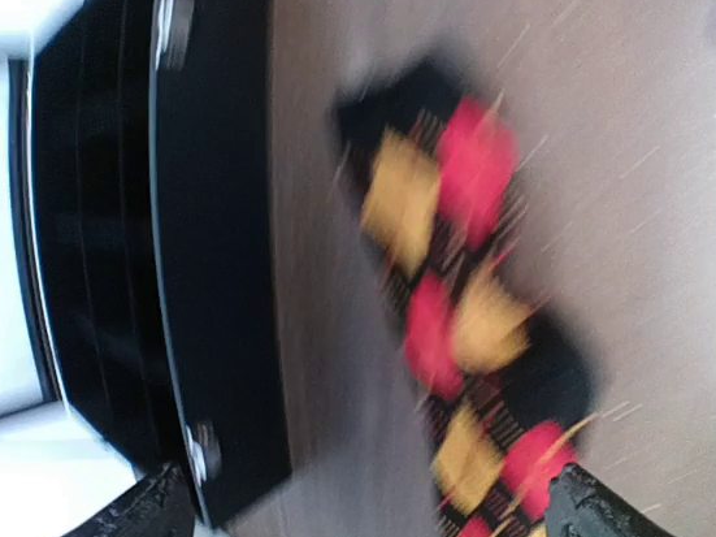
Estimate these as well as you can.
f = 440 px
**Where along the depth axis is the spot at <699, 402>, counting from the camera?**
approximately 137 millimeters

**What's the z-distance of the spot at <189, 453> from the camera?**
approximately 214 millimeters

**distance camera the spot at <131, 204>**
approximately 259 millimeters

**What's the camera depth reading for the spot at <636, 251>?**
approximately 147 millimeters

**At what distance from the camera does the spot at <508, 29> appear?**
approximately 157 millimeters

